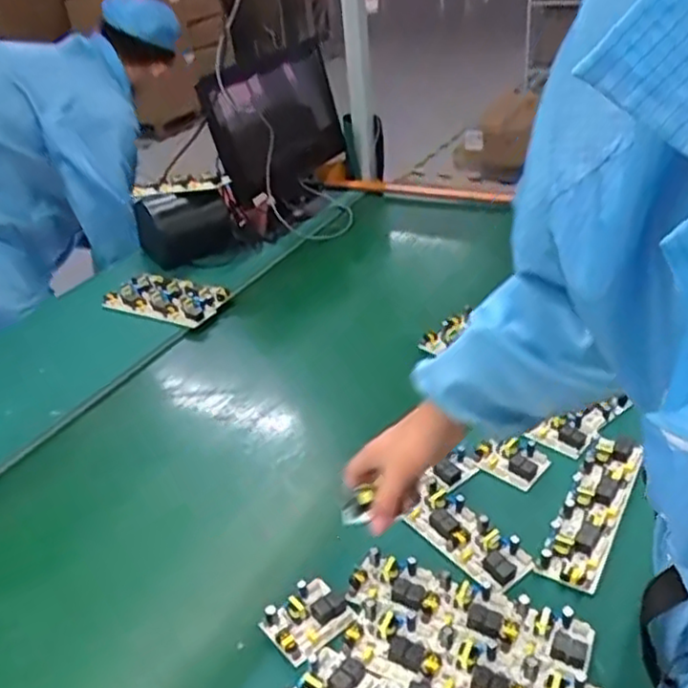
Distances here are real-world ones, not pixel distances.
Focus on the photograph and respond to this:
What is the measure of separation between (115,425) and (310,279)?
55.0 centimetres

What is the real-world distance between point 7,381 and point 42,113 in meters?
0.912

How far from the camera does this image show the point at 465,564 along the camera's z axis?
74.8cm

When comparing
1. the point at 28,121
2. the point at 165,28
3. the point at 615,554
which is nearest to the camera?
the point at 615,554

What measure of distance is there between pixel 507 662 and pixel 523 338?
0.312 m

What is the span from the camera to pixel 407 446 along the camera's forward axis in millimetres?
637

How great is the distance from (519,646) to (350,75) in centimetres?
141.0

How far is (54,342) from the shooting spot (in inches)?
51.55

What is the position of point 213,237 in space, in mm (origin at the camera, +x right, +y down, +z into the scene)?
(-291, -237, 1554)

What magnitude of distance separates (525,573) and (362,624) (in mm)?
180

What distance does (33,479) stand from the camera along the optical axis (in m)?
0.977

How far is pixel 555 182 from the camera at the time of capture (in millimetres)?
370

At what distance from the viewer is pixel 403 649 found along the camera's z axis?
67.1 cm

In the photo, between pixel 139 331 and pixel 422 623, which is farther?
pixel 139 331

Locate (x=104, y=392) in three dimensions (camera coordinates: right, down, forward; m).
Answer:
(-0.392, 0.079, 1.141)

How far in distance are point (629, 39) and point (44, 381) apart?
1.208 meters

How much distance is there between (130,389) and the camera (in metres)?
1.169

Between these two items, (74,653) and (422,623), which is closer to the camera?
(422,623)

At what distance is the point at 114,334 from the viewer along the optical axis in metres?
1.289

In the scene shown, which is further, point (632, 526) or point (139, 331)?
point (139, 331)

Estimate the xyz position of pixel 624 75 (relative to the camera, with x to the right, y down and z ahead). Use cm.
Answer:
(9.9, -9.5, 24.6)

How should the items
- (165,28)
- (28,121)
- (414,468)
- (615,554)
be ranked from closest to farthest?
(414,468) < (615,554) < (28,121) < (165,28)

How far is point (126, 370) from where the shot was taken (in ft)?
3.914
